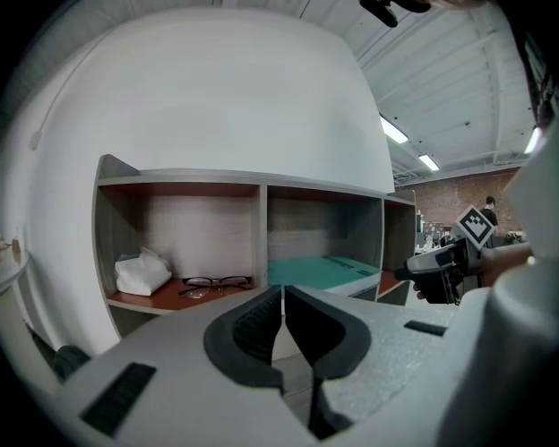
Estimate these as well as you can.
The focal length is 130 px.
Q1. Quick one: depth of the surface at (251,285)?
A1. 26.2 centimeters.

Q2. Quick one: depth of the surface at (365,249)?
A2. 34.3 centimeters.

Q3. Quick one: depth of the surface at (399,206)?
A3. 40.0 centimeters.

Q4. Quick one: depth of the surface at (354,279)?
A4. 22.6 centimeters.

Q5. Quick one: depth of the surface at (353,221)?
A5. 38.9 centimeters.

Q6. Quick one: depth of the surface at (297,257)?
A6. 36.7 centimeters.

